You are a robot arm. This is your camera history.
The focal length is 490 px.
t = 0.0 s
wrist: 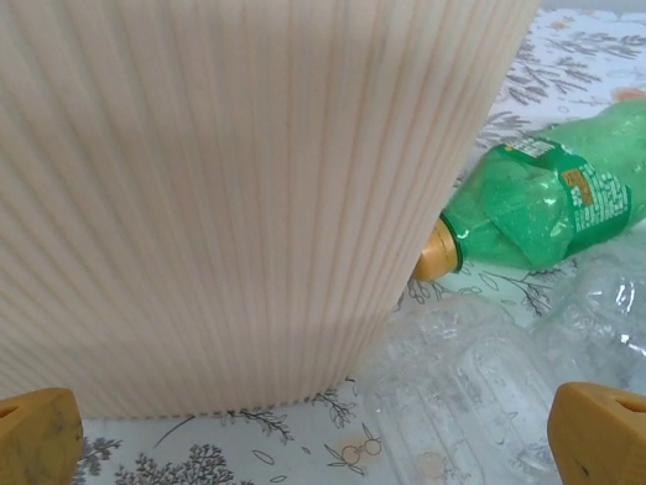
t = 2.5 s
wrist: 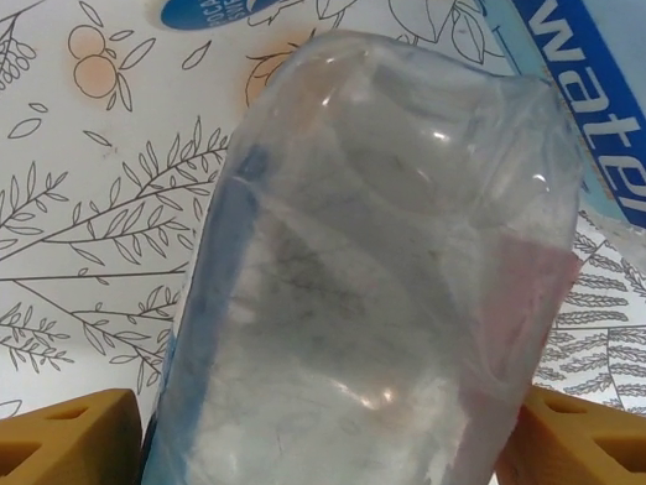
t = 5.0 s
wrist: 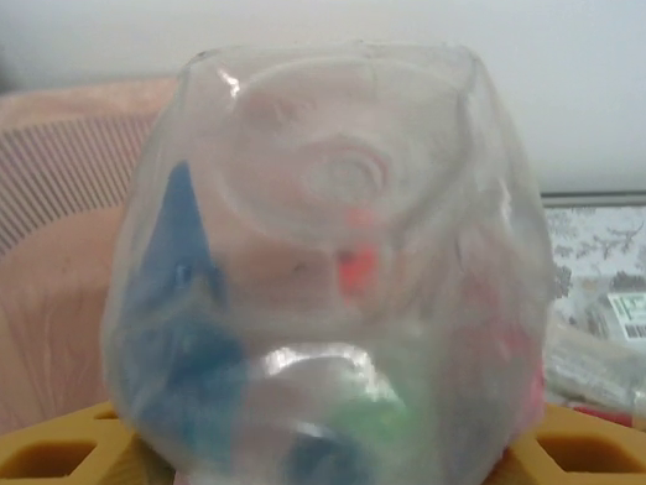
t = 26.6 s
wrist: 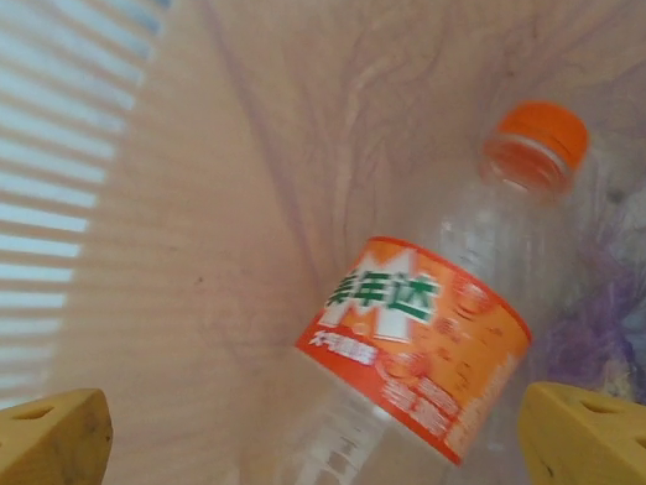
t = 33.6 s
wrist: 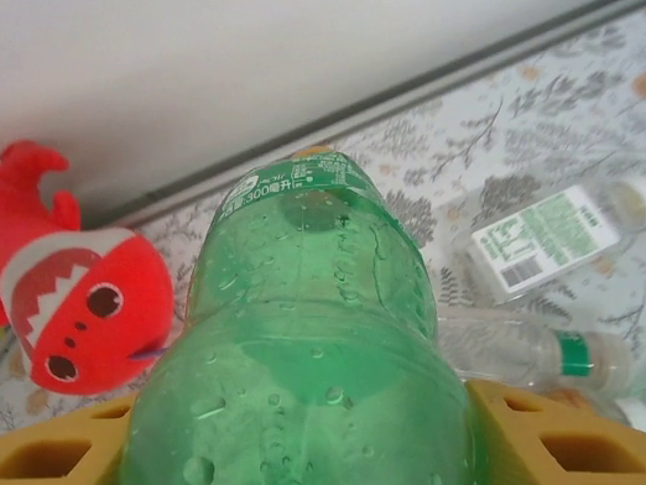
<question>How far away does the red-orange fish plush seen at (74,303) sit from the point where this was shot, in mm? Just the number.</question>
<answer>330</answer>
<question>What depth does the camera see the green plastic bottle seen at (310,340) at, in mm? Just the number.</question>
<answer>70</answer>
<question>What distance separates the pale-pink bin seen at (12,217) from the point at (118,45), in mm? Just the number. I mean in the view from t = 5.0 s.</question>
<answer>246</answer>
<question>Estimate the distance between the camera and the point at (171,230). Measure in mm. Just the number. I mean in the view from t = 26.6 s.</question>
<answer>315</answer>
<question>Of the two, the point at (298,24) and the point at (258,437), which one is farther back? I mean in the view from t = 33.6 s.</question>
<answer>point at (298,24)</answer>
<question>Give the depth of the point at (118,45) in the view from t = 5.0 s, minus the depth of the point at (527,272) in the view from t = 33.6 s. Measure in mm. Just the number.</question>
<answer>126</answer>
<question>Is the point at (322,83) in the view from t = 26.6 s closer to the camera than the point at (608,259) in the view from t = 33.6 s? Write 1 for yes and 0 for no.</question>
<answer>1</answer>
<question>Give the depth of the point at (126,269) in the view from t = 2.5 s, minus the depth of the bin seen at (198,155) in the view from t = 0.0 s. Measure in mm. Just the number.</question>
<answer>34</answer>
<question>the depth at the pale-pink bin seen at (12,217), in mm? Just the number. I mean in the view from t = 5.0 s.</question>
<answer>322</answer>
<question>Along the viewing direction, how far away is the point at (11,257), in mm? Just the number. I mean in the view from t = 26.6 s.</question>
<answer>227</answer>
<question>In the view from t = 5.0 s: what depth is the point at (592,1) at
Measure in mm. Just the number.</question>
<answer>461</answer>
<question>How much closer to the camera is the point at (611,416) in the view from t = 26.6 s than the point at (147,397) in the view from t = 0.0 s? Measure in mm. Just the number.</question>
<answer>92</answer>
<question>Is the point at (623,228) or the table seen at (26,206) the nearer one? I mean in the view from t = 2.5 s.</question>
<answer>point at (623,228)</answer>
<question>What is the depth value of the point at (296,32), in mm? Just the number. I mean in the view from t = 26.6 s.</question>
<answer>309</answer>
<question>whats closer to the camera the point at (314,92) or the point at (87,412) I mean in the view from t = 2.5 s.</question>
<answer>point at (87,412)</answer>
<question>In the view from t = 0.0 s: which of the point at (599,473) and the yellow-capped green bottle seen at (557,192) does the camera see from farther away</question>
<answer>yellow-capped green bottle seen at (557,192)</answer>
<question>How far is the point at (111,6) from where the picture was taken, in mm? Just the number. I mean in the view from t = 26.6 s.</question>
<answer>254</answer>
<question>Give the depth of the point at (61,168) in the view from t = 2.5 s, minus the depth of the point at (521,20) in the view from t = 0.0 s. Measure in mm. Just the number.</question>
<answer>29</answer>
